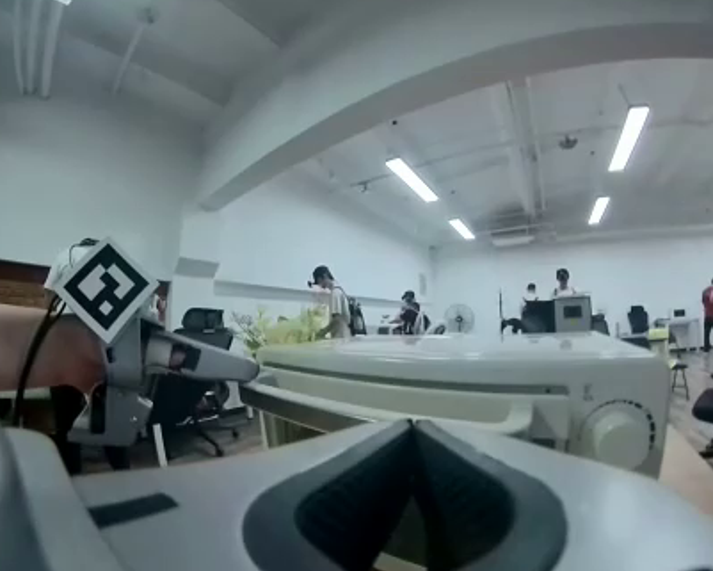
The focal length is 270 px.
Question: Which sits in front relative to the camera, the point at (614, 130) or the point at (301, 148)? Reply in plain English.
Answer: Looking at the point at (614, 130) and the point at (301, 148), the camera sits closer to the point at (301, 148).

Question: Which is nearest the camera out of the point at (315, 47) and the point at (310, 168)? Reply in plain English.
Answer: Of the point at (315, 47) and the point at (310, 168), nearest the camera position is the point at (315, 47).

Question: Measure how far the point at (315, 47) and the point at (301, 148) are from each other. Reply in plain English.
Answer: Measured point to point, the point at (315, 47) and the point at (301, 148) are 2.7 ft apart.

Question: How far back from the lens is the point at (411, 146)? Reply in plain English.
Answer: The point at (411, 146) has a depth from the camera of 10.9 ft.

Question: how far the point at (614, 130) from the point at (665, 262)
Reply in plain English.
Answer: The distance of the point at (614, 130) from the point at (665, 262) is about 10.2 ft.

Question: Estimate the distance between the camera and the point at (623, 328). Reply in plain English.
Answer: The point at (623, 328) sits 11.3 ft from the camera.

